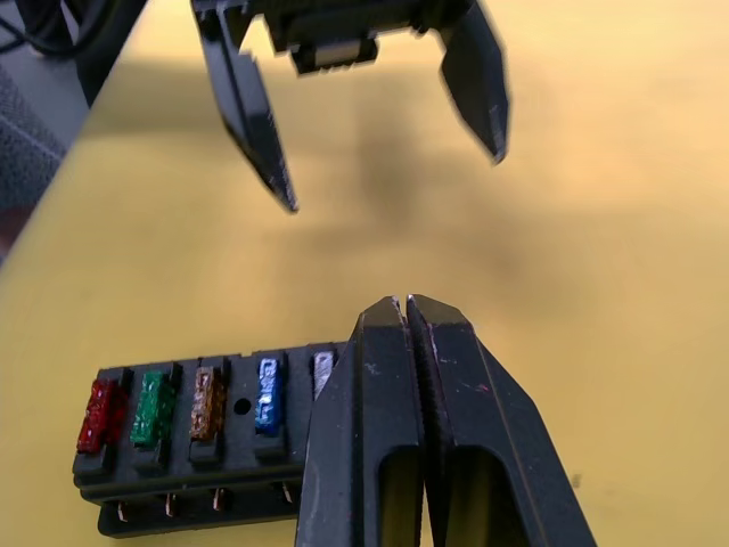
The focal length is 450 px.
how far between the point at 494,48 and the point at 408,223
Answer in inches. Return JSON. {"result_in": 3.0}
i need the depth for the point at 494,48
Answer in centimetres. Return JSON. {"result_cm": 16.1}
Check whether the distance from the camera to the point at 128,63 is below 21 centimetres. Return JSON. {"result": false}
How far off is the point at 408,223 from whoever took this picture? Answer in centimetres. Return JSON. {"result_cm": 19.8}
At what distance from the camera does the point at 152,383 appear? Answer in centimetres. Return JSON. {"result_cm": 12.8}
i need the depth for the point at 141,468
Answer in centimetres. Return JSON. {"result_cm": 11.9}
